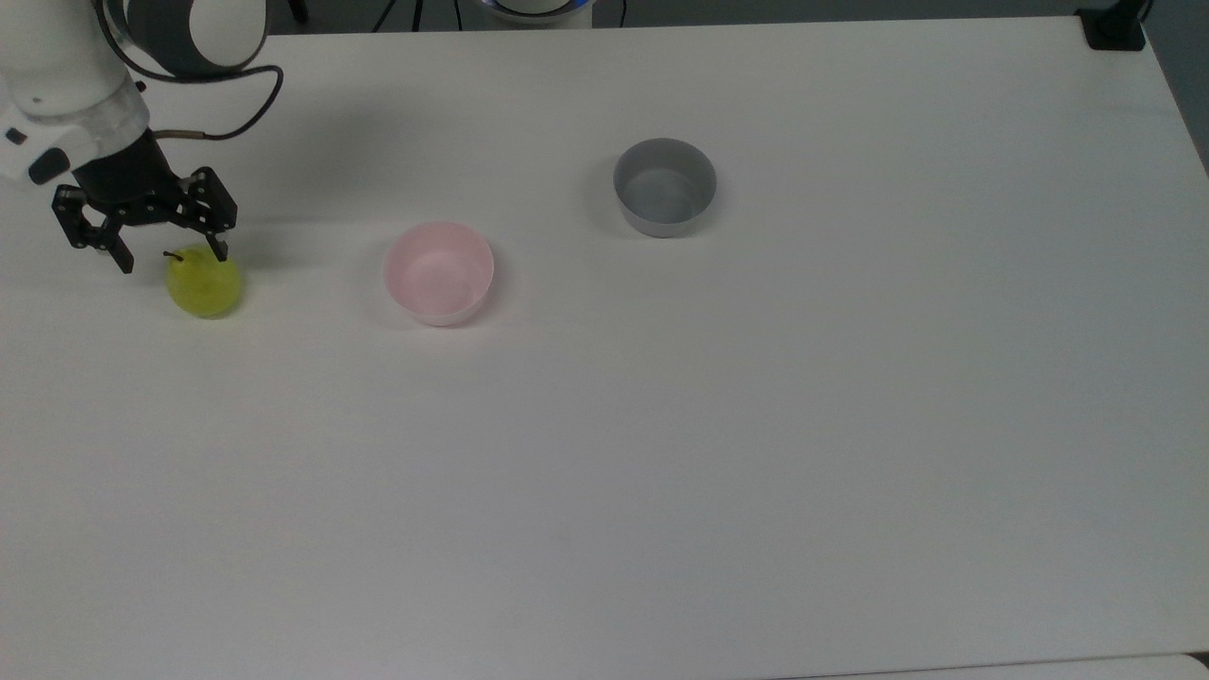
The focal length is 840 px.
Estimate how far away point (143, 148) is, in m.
0.725
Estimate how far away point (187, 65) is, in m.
0.634
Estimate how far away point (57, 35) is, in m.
0.615
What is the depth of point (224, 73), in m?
0.655
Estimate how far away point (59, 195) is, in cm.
76.5
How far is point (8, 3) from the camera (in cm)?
58.3
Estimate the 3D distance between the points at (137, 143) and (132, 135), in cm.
2.2
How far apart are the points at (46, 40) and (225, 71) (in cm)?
11.9
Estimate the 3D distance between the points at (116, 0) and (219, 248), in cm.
27.3
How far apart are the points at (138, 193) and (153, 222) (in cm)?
6.2
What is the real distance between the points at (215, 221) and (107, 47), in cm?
18.9
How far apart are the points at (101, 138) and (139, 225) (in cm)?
13.2
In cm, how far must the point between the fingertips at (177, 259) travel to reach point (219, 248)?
5.3
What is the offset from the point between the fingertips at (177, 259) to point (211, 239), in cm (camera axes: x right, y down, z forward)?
4.8, -1.7, -2.9
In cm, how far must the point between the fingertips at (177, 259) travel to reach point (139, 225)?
6.4
